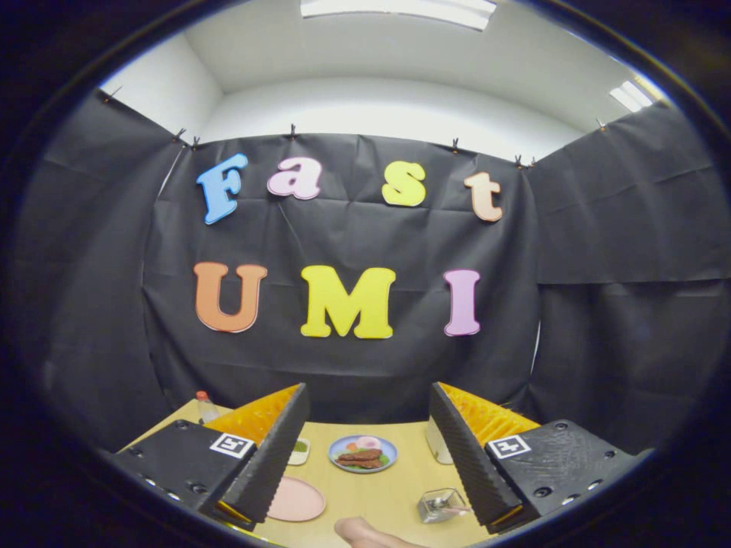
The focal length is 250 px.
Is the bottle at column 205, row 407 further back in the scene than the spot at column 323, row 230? No.
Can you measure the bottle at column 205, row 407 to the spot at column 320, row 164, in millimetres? 1179 millimetres.
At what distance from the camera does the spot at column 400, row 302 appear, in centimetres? 93.1 centimetres.
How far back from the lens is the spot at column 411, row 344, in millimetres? 893 millimetres.
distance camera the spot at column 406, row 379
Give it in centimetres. 87.1 centimetres.
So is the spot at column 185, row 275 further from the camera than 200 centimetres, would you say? No.
